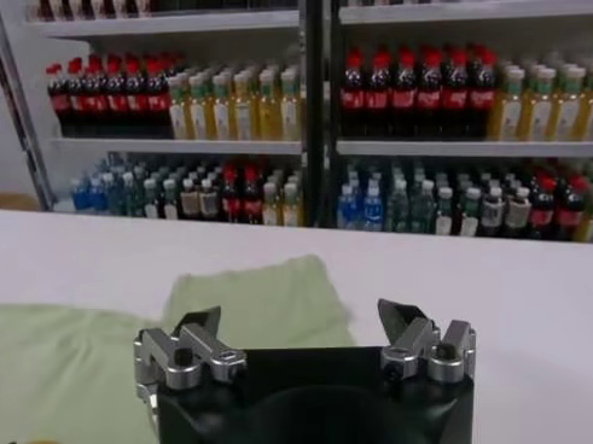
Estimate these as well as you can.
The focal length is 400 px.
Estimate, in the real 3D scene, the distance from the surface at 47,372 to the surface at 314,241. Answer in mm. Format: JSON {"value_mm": 318}
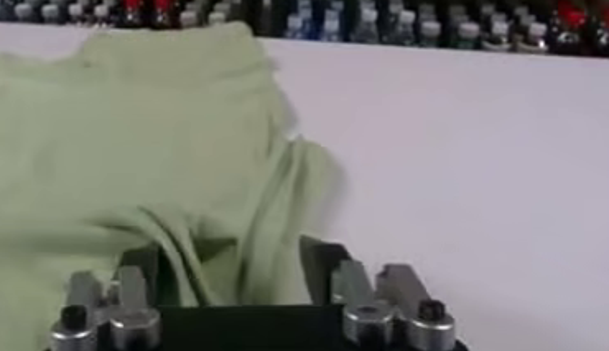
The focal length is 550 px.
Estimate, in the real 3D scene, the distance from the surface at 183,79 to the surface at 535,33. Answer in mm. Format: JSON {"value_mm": 1004}
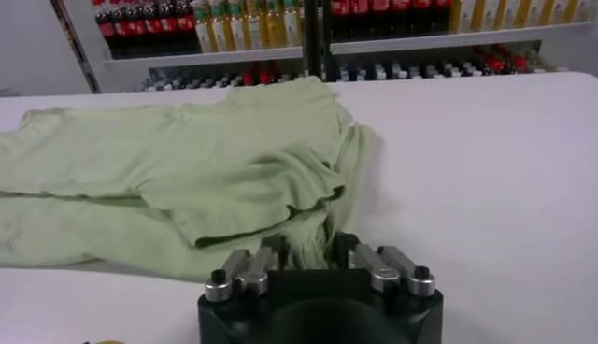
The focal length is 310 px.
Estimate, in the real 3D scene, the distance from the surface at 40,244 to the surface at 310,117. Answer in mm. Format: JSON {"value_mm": 324}
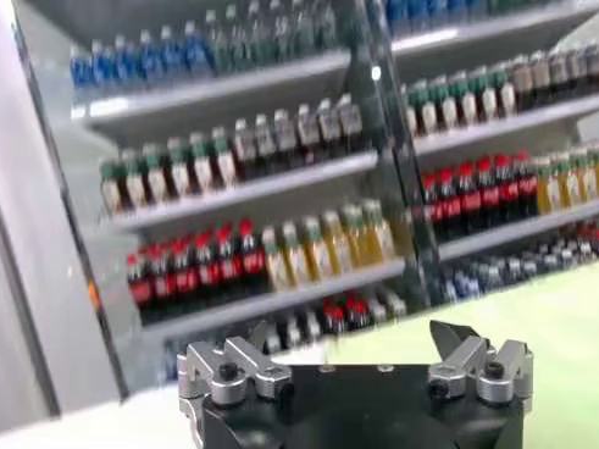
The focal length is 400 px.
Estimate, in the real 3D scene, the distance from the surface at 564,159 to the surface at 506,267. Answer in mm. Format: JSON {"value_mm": 429}
